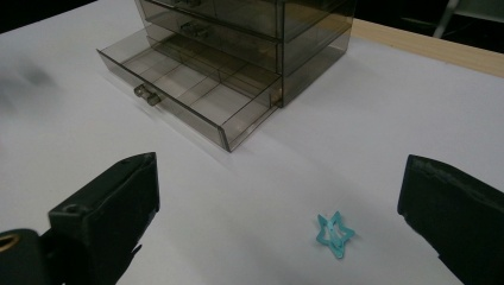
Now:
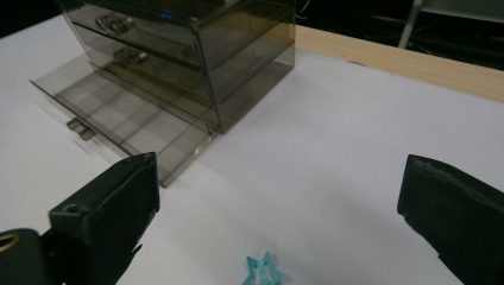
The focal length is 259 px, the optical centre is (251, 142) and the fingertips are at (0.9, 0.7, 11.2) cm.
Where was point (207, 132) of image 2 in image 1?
[268, 105]
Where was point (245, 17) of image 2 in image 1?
out of view
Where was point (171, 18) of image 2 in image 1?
out of view
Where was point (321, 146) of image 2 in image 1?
[378, 125]
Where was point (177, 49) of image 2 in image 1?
[254, 20]
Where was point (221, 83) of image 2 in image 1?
[290, 57]
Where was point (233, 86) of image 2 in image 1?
[298, 61]
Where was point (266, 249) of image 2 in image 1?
[335, 209]
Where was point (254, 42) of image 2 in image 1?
[320, 21]
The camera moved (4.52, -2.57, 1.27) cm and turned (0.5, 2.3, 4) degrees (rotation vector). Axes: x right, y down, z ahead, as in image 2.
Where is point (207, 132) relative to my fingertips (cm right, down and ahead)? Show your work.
In image 1: (268, 105)
Lens distortion: small
Without the rotation = (268, 105) rotated by (-0.5, -2.3, -4) degrees = (255, 107)
Parallax in x = 255 − 207 = 48 px
Pixels from centre = 255 − 251 = 4 px
Depth = (focal length × move right − pixels from centre × move ahead) / parallax = (259 × 4.52 − 4 × 1.27) / 48 = (1170.68 − 5.08) / 48 = 1165.6 / 48 = 24.3 cm
Right of the camera = (x − centre x) × depth / focal length = (207 − 251) × 24.3 / 259 = -4.1 cm
Down from the camera = (y − centre y) × depth / focal length = (132 − 142) × 24.3 / 259 = -0.9 cm
From the fingertips = (right, down, depth) − fingertips = (-4.1, -0.9, 24.3) − (0.9, 0.7, 11.2) = (-5.0, -1.6, 13.1) cm
Between the fingers? no
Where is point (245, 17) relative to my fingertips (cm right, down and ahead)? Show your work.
In image 1: out of view, so can't triangulate
Depth ≈ 20.7 cm
Right of the camera = (x − centre x) × depth / focal length = (245 − 251) × 20.7 / 259 = -0.5 cm
Down from the camera = (y − centre y) × depth / focal length = (17 − 142) × 20.7 / 259 = -10.0 cm
From the fingertips = (right, down, depth) − fingertips = (-0.5, -10.0, 20.7) − (0.9, 0.7, 11.2) = (-1.4, -10.7, 9.5) cm
Between the fingers? no
